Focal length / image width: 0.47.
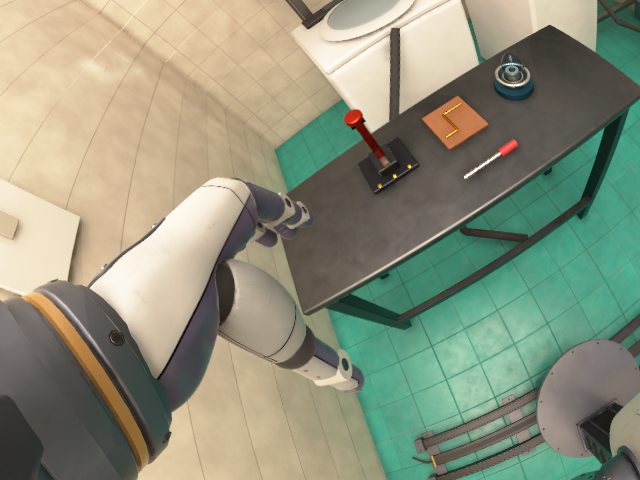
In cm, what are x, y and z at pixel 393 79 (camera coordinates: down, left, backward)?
(-61.5, -28.2, -102.8)

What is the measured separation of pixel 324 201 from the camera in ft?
2.816

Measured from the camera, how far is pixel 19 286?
42.2 cm

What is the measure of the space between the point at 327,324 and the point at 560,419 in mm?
1237

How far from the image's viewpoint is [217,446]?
661 millimetres

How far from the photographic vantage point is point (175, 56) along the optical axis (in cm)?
159.7

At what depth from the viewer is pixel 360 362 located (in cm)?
149.0

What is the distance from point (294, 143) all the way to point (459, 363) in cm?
200.4

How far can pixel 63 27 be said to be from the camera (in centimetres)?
82.9

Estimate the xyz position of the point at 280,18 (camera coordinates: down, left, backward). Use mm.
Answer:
(-1460, 260, -1618)

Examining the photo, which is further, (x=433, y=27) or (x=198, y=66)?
(x=198, y=66)

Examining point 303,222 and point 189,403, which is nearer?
point 303,222

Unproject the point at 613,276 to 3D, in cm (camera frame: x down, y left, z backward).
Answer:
(16.7, -134.3, -91.7)

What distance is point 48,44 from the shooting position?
0.724 metres

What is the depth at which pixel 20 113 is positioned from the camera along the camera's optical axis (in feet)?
1.835

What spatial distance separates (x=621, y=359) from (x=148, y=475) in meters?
1.487

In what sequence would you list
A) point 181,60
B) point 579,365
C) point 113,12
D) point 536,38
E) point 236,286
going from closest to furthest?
point 236,286, point 536,38, point 579,365, point 113,12, point 181,60

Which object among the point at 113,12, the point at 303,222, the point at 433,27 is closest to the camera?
the point at 303,222

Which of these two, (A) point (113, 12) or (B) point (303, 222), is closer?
(B) point (303, 222)

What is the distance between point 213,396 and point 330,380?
0.794 metres

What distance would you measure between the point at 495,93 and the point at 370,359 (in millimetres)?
1313

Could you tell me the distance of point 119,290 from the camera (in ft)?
0.219

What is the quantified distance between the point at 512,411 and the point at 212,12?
8.778 ft
